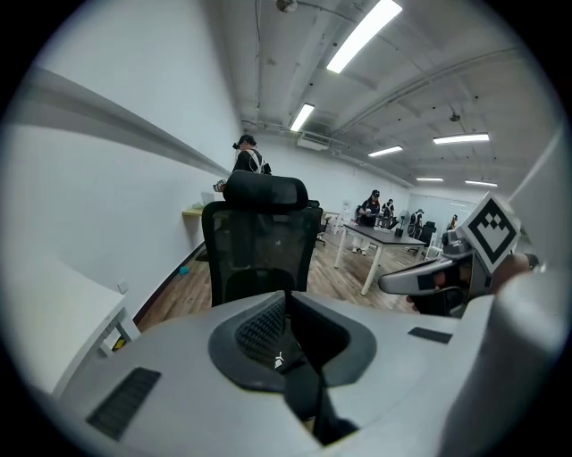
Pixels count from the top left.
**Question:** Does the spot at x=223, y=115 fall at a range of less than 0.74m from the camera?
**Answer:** No

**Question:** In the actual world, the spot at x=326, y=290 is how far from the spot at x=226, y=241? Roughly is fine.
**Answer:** About 141cm

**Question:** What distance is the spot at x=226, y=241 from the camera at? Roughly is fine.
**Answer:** About 51cm

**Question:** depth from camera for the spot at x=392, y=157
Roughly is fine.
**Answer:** About 410cm

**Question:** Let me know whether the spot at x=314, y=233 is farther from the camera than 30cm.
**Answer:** Yes

